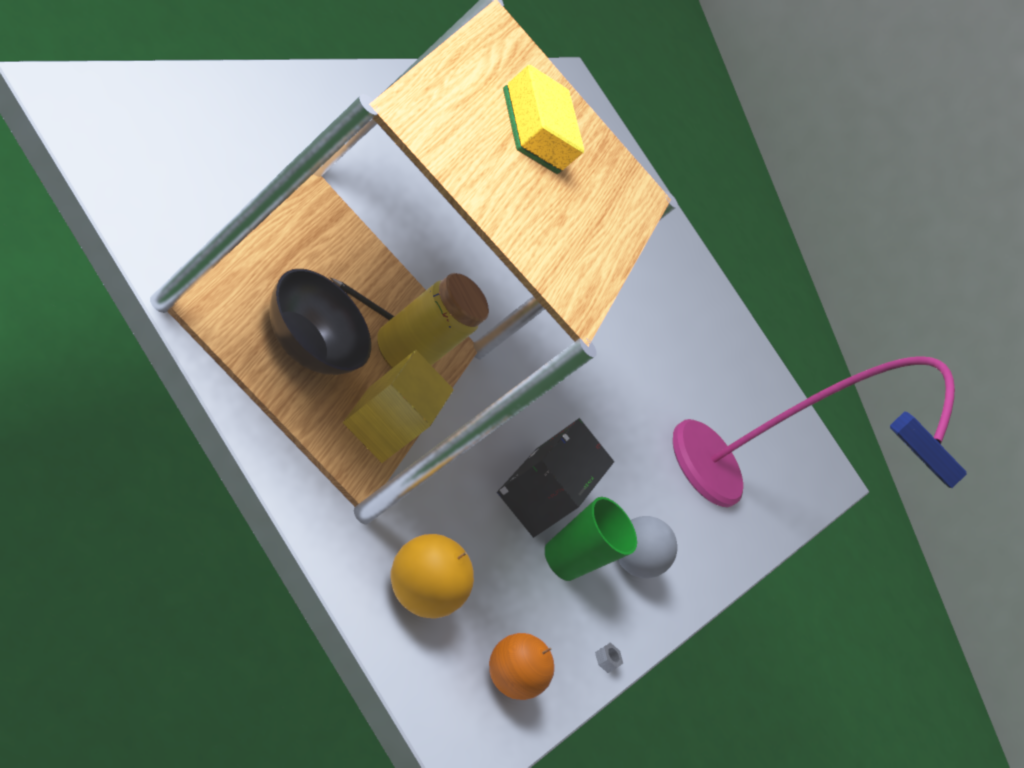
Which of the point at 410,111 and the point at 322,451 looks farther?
the point at 322,451

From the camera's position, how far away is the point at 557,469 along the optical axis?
1638mm

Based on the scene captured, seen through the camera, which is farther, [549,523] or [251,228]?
[549,523]

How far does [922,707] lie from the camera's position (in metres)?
4.053

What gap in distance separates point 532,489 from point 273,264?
35.6cm

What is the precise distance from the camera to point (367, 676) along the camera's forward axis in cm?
137.0

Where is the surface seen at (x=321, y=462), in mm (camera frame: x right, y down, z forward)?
(-180, 74, 1470)

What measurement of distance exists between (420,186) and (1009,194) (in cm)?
327.4

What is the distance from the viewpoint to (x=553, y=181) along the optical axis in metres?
1.453

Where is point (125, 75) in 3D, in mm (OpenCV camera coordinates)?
(-394, -314, 1589)

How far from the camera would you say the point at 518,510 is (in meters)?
1.658

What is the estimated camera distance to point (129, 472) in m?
2.491

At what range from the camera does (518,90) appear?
146.1 cm

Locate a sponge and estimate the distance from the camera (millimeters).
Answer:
(543, 120), 1419 millimeters

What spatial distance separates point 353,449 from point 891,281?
370.4cm

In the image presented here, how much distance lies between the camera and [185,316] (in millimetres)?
1443

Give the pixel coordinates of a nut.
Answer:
(609, 657)

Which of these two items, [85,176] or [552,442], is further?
[552,442]

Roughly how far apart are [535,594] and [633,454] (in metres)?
0.353
